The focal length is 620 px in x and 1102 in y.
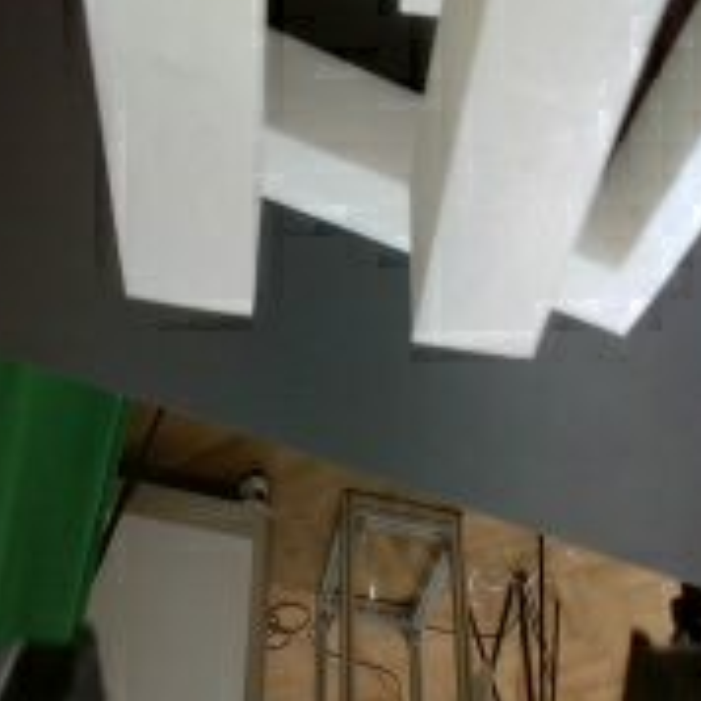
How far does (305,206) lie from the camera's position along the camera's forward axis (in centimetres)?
23.6

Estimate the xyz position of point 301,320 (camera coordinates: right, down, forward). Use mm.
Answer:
(-25, -9, 320)

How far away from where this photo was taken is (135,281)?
141mm

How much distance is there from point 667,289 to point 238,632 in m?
1.453

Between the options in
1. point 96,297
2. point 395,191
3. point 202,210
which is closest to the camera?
point 202,210

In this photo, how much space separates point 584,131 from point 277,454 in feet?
5.236

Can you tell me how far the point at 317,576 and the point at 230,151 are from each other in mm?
2002

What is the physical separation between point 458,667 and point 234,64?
178.6 centimetres

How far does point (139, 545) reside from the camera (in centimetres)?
159.7

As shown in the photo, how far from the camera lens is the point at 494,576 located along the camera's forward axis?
2121 mm

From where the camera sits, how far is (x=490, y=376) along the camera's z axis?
0.344 metres

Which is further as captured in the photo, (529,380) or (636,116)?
(529,380)

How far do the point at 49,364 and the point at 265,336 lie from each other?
125 mm

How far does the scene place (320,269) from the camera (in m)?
0.301

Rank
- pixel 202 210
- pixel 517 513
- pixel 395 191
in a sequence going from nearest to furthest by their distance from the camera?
1. pixel 202 210
2. pixel 395 191
3. pixel 517 513

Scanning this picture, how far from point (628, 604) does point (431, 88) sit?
2.296 metres

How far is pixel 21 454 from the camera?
81.0 cm

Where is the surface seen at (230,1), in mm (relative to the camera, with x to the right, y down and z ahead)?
(-21, -35, 109)

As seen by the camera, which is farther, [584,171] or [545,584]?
[545,584]

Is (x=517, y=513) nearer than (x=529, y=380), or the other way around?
(x=529, y=380)

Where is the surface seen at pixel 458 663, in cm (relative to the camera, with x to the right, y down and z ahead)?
(30.8, 50.2, 179.0)

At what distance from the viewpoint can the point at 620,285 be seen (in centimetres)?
26.1

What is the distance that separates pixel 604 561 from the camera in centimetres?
202.9
